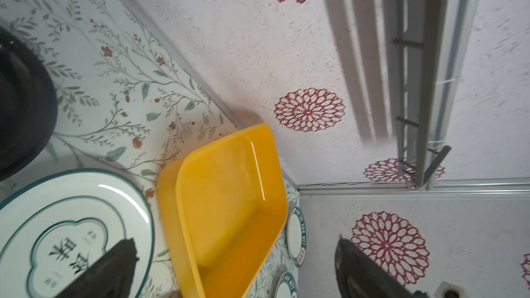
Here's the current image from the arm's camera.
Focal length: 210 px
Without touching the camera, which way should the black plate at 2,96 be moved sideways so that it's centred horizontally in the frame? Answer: Right.
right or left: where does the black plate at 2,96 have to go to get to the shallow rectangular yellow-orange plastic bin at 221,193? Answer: Right.
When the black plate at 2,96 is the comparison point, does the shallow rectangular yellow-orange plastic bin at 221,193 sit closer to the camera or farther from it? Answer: Farther.
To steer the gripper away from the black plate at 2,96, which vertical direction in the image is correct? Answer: Down.
